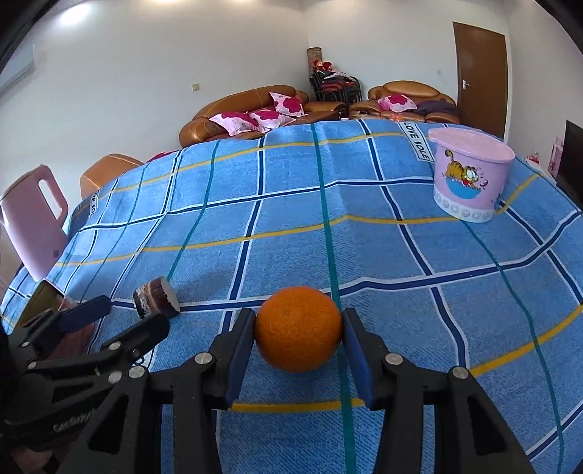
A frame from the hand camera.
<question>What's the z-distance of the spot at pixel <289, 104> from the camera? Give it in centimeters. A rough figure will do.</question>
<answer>264</answer>
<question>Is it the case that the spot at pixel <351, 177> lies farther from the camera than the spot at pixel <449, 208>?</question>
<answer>Yes</answer>
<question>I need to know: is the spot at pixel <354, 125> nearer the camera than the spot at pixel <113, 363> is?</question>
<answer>No</answer>
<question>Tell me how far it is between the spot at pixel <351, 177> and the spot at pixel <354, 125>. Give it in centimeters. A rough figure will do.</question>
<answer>10</answer>
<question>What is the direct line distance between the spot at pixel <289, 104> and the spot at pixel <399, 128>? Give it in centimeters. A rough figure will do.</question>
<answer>281</answer>
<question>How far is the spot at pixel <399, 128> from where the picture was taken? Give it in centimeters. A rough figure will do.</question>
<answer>30</answer>
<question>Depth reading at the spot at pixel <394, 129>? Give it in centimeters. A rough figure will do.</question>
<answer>30</answer>
